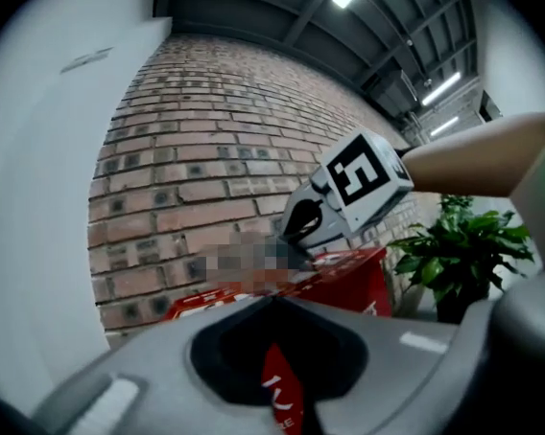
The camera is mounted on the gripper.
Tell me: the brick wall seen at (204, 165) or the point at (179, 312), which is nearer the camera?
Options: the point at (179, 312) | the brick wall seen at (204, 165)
the point at (179, 312)
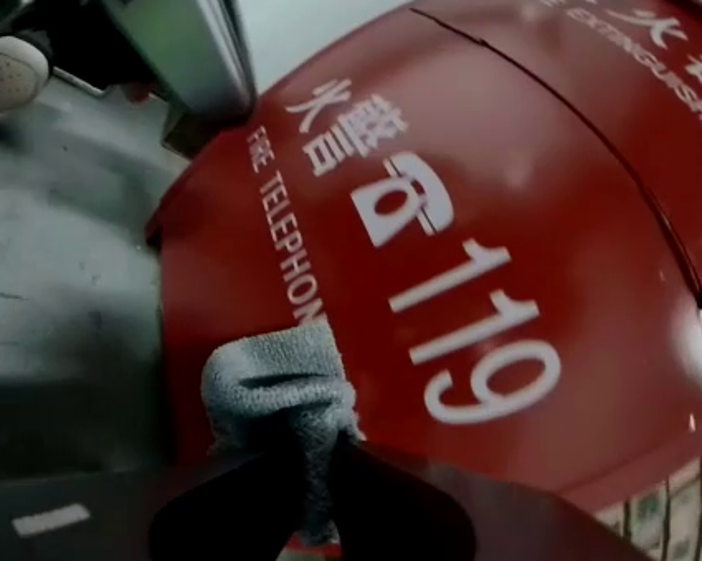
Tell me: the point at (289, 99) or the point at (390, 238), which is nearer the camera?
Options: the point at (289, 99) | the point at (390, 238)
the point at (390, 238)
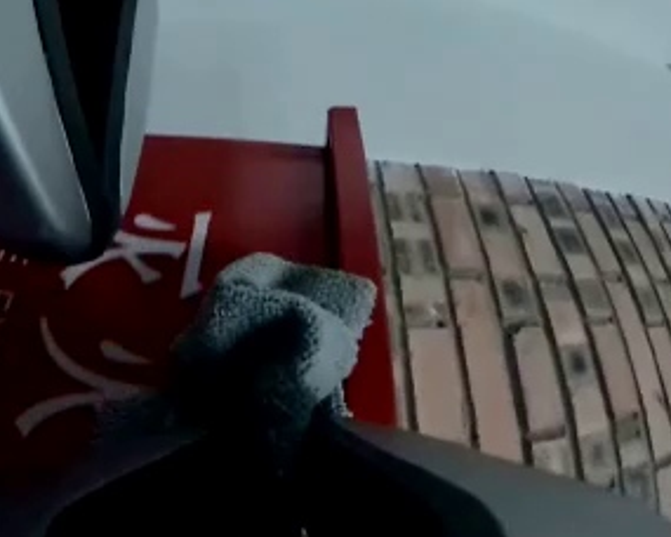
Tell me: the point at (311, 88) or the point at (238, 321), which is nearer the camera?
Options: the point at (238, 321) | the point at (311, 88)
the point at (238, 321)
